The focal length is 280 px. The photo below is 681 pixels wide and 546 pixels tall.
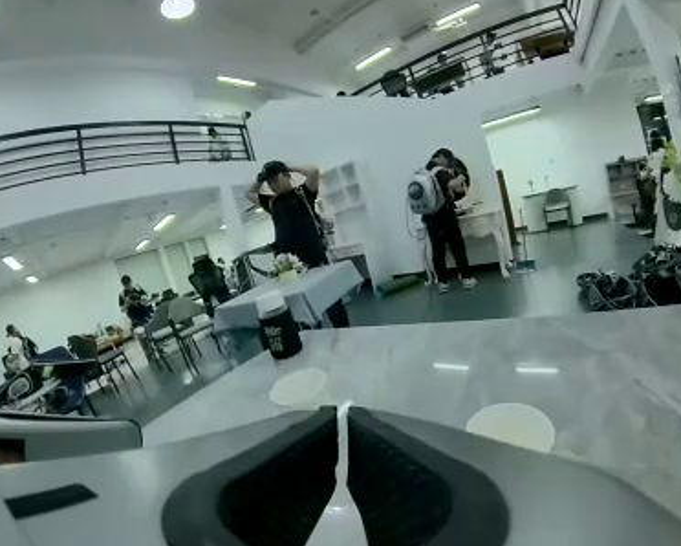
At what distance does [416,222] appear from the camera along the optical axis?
11.073 ft

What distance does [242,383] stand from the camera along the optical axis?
0.568m

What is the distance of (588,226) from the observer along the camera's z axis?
144.98 inches

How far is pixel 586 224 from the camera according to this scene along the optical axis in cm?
383.3

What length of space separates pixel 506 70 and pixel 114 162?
6291 mm

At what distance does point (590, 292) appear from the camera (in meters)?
1.600

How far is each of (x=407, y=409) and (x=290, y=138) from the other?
4.715 m

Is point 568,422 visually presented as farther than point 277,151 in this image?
No

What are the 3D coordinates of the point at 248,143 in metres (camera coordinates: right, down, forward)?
(-1.765, -2.465, 4.864)

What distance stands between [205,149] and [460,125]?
4134 mm

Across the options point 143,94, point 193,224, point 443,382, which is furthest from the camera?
point 193,224

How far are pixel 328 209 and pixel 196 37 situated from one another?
4.370 meters

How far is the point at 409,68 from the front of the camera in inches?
175.18

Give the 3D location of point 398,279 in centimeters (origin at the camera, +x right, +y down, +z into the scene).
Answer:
(81.2, 9.1, 383.6)

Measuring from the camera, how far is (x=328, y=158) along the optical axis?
158.27 inches

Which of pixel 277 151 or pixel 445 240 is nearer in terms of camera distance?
pixel 445 240

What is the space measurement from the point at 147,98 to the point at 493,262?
19.234 feet

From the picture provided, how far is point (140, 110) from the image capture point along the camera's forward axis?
11.653 ft

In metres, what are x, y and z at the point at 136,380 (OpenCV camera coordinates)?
(-2.740, 1.432, 3.086)

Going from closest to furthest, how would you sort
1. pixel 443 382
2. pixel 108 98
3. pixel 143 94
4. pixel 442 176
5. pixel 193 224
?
pixel 443 382
pixel 442 176
pixel 108 98
pixel 143 94
pixel 193 224

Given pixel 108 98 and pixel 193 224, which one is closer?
pixel 108 98

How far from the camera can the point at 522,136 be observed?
4100 mm

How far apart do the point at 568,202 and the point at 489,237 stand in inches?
103.50
